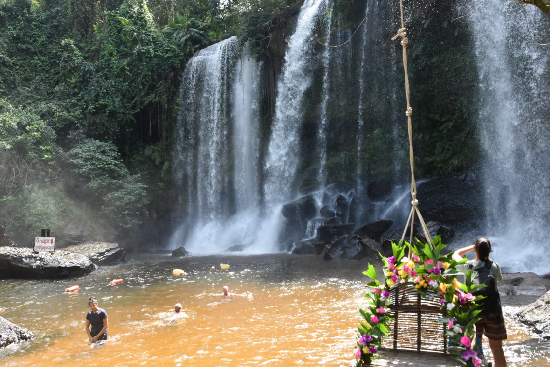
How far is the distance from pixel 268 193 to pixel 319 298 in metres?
11.9

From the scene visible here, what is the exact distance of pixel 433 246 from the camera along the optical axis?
12.2ft

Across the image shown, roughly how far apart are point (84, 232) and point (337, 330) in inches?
575

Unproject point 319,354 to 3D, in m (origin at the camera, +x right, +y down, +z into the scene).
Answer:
(0.59, 2.27, 5.36)

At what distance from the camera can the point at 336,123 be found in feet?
63.7

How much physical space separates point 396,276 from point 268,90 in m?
18.0

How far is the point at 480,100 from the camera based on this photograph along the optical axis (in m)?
15.0

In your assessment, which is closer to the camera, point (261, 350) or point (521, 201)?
point (261, 350)

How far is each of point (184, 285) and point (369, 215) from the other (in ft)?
30.0

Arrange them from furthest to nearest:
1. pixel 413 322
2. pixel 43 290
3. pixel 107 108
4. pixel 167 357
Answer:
pixel 107 108
pixel 43 290
pixel 167 357
pixel 413 322

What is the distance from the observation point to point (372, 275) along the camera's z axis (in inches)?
147

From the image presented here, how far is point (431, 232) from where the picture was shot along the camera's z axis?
12.8 metres

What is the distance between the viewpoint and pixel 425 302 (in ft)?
12.2

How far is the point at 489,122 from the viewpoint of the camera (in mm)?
14740

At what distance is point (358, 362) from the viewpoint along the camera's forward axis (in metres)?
3.45

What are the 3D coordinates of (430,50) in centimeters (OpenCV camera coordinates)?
(638, -543, 1655)

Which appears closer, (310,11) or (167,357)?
(167,357)

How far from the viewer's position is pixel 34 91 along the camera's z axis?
22.5 m

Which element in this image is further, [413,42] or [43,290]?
[413,42]

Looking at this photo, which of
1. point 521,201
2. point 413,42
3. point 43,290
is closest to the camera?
point 43,290

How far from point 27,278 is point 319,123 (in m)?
13.5

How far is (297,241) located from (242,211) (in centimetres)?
488

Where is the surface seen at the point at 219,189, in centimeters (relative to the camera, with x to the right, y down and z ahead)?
(-292, 30, 2146)
